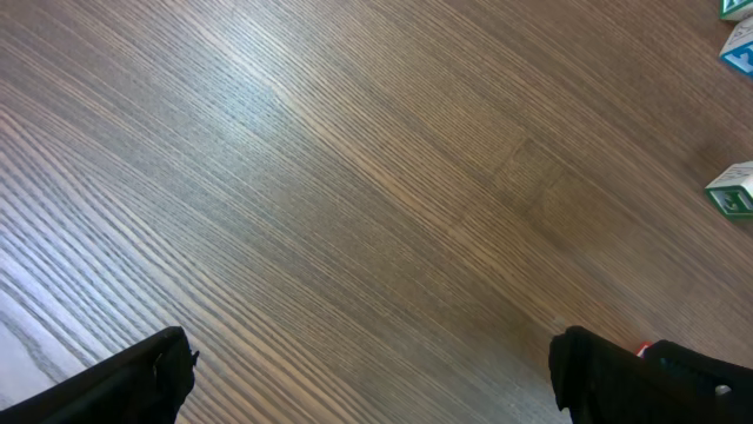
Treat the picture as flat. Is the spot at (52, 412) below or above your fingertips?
below
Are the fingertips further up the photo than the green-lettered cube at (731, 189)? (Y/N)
N
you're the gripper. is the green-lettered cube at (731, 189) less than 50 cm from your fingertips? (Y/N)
Y
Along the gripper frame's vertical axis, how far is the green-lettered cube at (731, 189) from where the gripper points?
3.2 cm down
